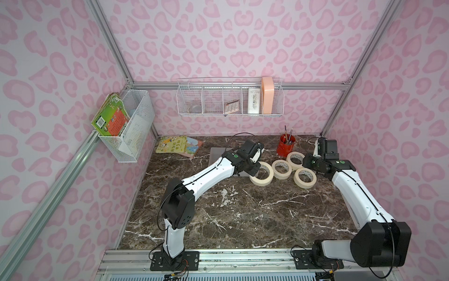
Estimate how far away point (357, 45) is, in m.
0.837
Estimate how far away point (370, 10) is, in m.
0.738
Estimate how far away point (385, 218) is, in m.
0.425
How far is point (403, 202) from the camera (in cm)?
71.5
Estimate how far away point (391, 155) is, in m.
0.762
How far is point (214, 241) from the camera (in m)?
0.801
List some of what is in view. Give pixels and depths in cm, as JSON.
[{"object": "green red book", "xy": [110, 118], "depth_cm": 73.3}, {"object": "clear tape roll", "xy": [195, 106], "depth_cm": 95.1}, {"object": "white patterned box", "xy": [253, 94], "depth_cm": 93.9}, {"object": "red pen cup", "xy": [286, 143], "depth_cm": 102.9}, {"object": "white paper sheet", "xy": [136, 127], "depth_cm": 87.8}, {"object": "small pink calculator", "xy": [230, 106], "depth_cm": 96.8}]
